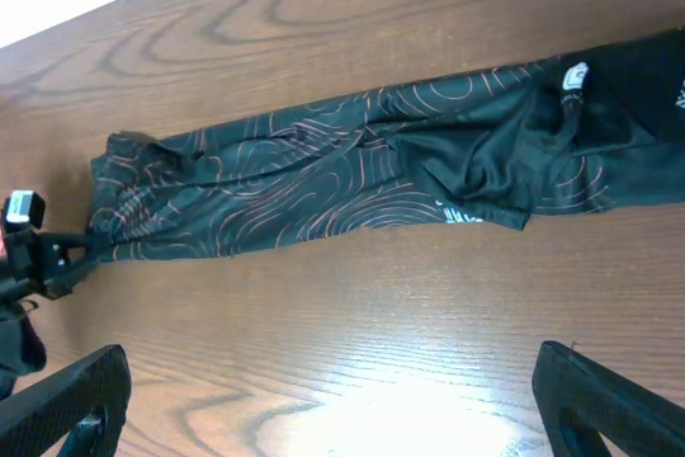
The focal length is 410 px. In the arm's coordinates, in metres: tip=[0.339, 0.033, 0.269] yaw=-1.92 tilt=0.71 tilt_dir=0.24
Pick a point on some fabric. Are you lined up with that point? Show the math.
Fabric: pixel (593, 131)
Going straight down, the gripper lands at: (474, 314)
Error right in the picture ~ 0.091 m
Error up in the picture ~ 0.131 m
Picture right, in the arm's axes = (cos(yaw), sin(yaw)) = (cos(-1.92), sin(-1.92)) = (-0.342, -0.940)
Picture up, in the arm's axes = (-sin(yaw), cos(yaw)) = (0.940, -0.342)
Move = error right * picture right + error up * picture up = 0.091 * (-0.342, -0.940) + 0.131 * (0.940, -0.342) = (0.092, -0.130) m
New position = tip + move = (0.339, 0.033) + (0.092, -0.130) = (0.431, -0.097) m
Length of the move = sqrt(0.092**2 + (-0.130)**2) = 0.159 m
Lined up (within 0.02 m)? 0.159 >= 0.02, so no
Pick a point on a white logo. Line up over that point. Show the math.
White logo: pixel (576, 74)
Going straight down, the gripper lands at: (474, 314)
Error right in the picture ~ 0.085 m
Error up in the picture ~ 0.177 m
Picture right, in the arm's axes = (cos(yaw), sin(yaw)) = (cos(-1.92), sin(-1.92)) = (-0.342, -0.940)
Picture up, in the arm's axes = (-sin(yaw), cos(yaw)) = (0.940, -0.342)
Move = error right * picture right + error up * picture up = 0.085 * (-0.342, -0.940) + 0.177 * (0.940, -0.342) = (0.137, -0.140) m
New position = tip + move = (0.339, 0.033) + (0.137, -0.140) = (0.476, -0.107) m
Length of the move = sqrt(0.137**2 + (-0.140)**2) = 0.196 m
Lined up already (within 0.02 m)? 0.196 >= 0.02, so no
